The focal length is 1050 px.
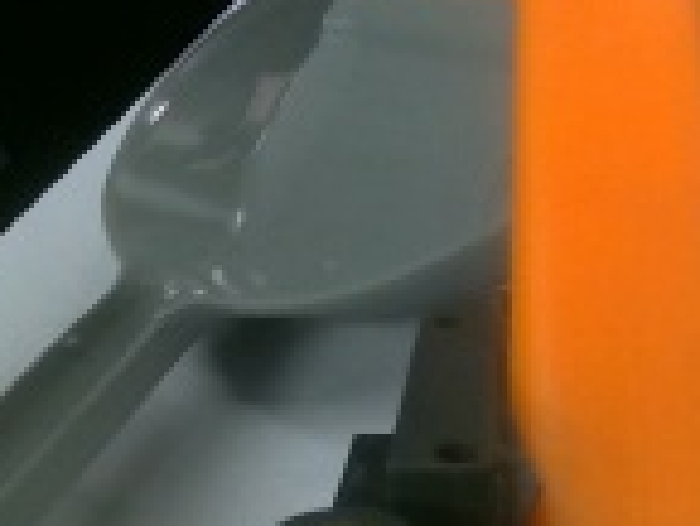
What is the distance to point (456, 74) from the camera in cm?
30.4

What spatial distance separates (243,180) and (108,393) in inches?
3.85

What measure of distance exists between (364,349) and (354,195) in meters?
0.057

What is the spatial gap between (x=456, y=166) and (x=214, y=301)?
0.243ft

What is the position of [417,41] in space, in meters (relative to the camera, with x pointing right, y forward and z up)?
(0.022, 0.325, 0.067)

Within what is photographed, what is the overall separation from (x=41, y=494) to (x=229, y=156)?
0.126m

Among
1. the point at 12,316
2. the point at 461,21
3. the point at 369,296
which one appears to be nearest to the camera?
the point at 369,296

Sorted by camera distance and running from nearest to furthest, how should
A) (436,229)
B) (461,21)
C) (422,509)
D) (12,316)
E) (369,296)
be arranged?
(422,509)
(369,296)
(436,229)
(461,21)
(12,316)

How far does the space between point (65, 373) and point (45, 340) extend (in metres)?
0.092

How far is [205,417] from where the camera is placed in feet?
0.886

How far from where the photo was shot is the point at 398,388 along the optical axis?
9.48 inches

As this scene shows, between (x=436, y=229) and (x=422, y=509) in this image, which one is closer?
(x=422, y=509)

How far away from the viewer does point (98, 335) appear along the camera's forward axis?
0.254 metres

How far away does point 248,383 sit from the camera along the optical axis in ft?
0.885

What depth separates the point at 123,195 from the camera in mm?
298

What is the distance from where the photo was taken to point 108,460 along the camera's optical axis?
27.9cm

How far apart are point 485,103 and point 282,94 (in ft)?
0.280

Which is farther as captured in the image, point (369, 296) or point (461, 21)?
point (461, 21)

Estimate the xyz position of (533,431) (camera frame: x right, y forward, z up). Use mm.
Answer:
(15, 82, -13)

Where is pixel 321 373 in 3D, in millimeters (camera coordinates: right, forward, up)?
(-6, 258, -27)

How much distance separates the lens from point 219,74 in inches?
13.65

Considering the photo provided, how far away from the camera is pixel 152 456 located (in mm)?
272

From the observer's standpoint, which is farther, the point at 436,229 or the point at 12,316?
the point at 12,316
